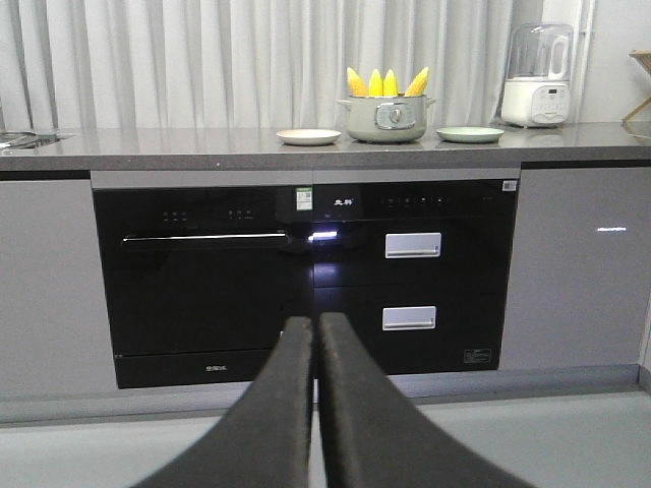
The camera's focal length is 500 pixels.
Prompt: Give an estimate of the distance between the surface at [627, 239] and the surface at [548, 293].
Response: Somewhere around 0.27 m.

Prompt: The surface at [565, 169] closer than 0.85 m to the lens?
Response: No.

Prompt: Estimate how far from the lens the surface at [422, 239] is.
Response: Estimated at 1.46 m.

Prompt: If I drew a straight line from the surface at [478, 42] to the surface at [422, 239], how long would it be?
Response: I'd say 0.89 m.

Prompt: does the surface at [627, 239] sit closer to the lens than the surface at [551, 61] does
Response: Yes.

